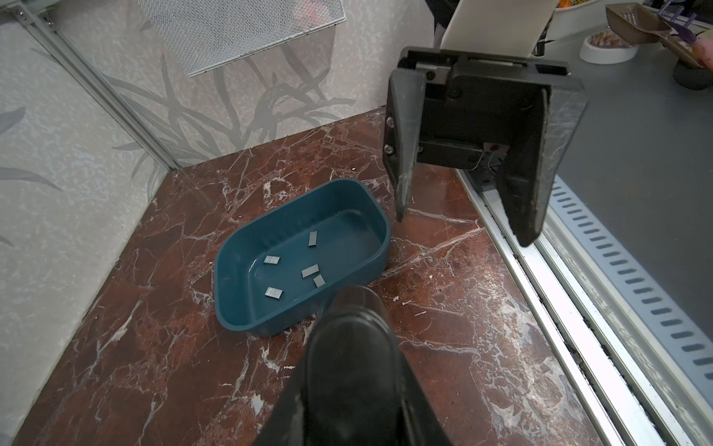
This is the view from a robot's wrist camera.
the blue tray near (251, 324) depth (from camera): 28.9 cm
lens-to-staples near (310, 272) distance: 38.3 cm
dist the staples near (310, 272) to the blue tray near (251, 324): 11.4 cm
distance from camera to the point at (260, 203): 52.5 cm
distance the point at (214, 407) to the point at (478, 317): 33.9 cm
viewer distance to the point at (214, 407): 30.9 cm
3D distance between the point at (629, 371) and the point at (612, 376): 1.5 cm
